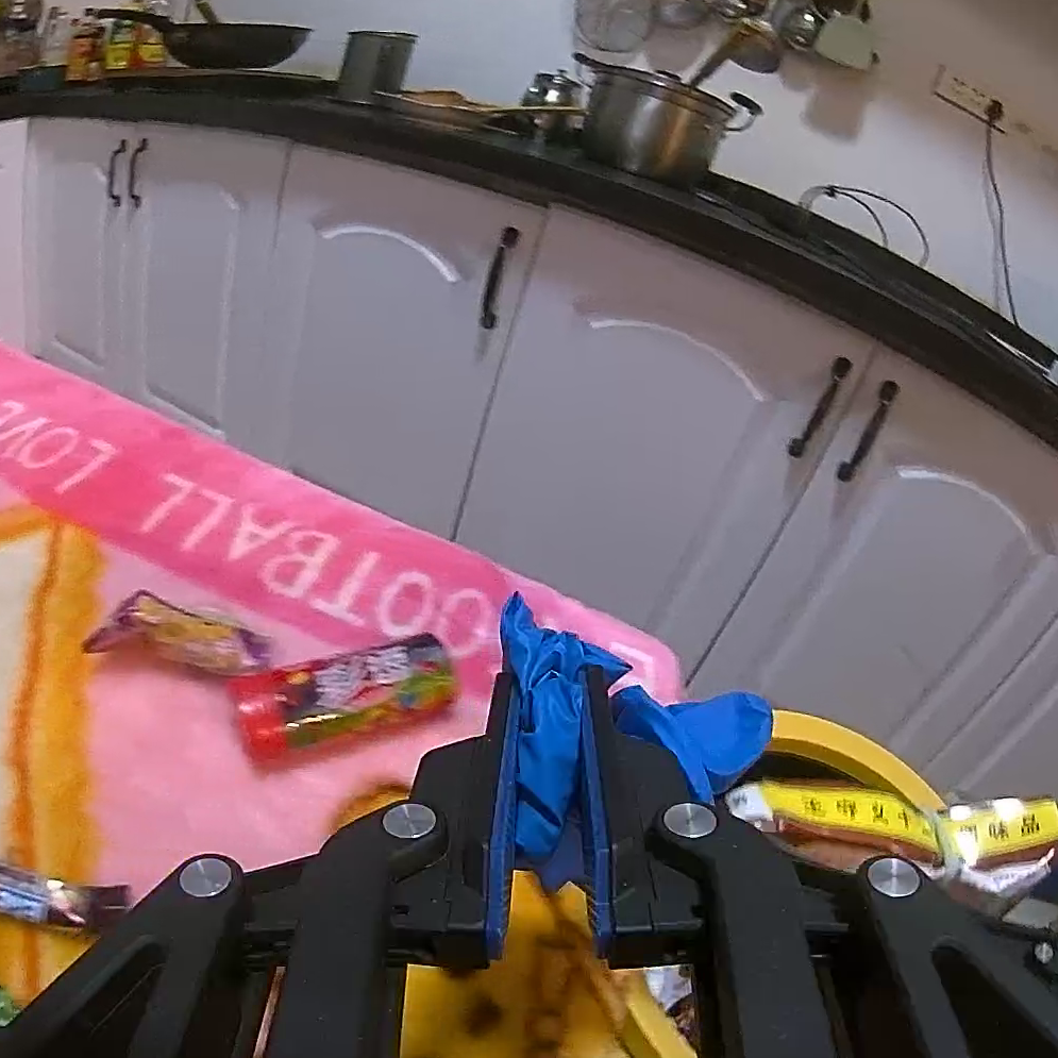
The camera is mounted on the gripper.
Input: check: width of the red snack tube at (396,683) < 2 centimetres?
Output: No.
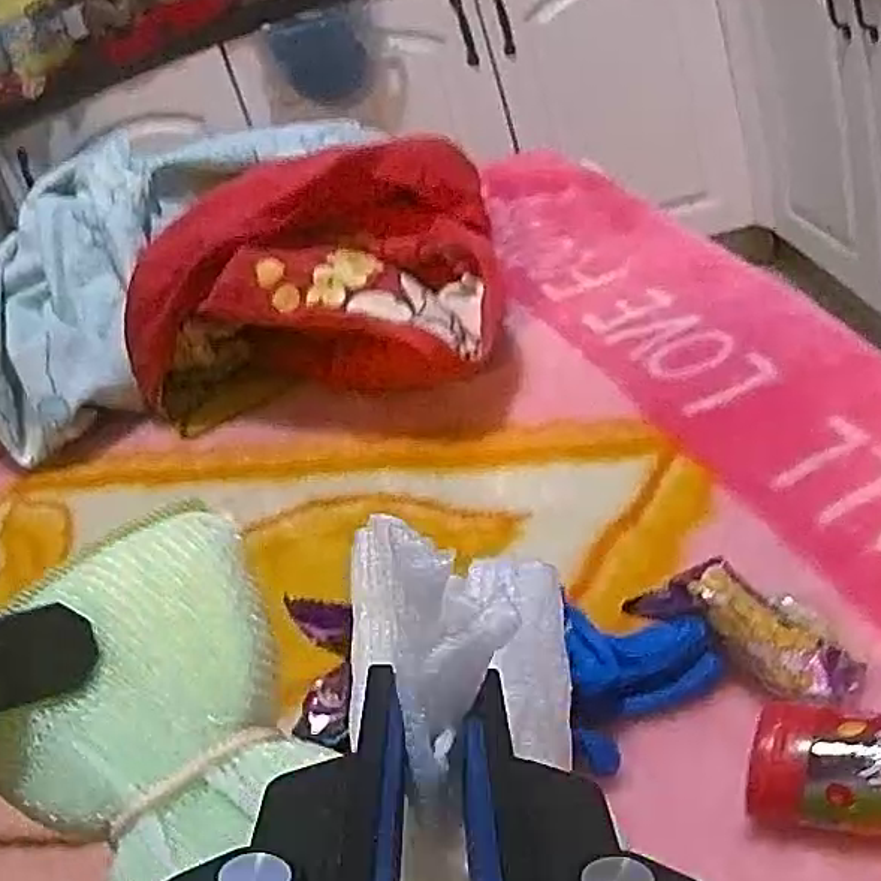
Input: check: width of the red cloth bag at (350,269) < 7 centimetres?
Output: No.
